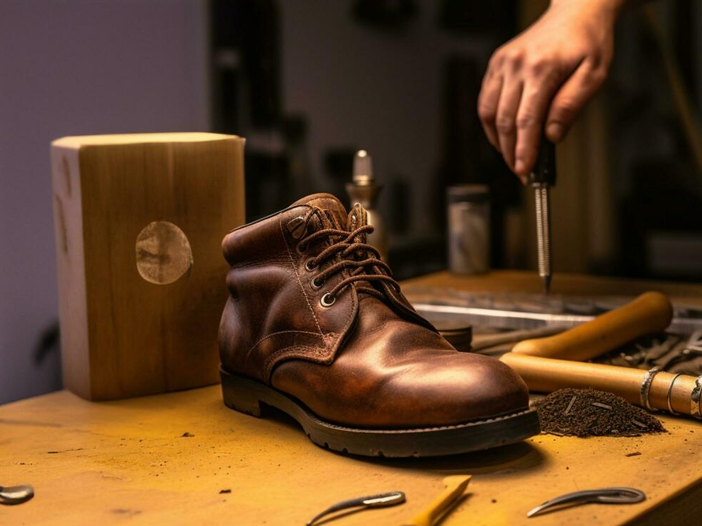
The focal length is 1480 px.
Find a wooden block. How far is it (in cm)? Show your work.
Pixel: (144, 258)
Endpoints: (127, 395), (156, 134)
Apparent size = √((156 − 127)² + (395 − 134)²) = 263 px
Actual size ≈ 23.6 cm
Depth = focal length × actual size / apparent size = 1480 × 23.6 / 263 = 132.8 cm
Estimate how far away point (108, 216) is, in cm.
129.8
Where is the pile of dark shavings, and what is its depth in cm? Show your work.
Pixel: (593, 414)
Endpoints: (535, 408), (662, 423)
Apparent size = √((662 − 535)² + (423 − 408)²) = 128 px
Actual size ≈ 10.2 cm
Depth = focal length × actual size / apparent size = 1480 × 10.2 / 128 = 117.9 cm
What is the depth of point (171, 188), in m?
1.322
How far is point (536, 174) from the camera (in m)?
1.468
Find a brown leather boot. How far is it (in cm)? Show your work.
Pixel: (350, 344)
Endpoints: (222, 244), (500, 444)
Apparent size = √((500 − 222)² + (444 − 244)²) = 342 px
Actual size ≈ 27.1 cm
Depth = focal length × actual size / apparent size = 1480 × 27.1 / 342 = 117.3 cm
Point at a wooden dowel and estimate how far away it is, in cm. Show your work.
Pixel: (605, 330)
Endpoints: (514, 352), (671, 308)
Apparent size = √((671 − 514)² + (352 − 308)²) = 163 px
Actual size ≈ 15.1 cm
Depth = focal length × actual size / apparent size = 1480 × 15.1 / 163 = 137.1 cm
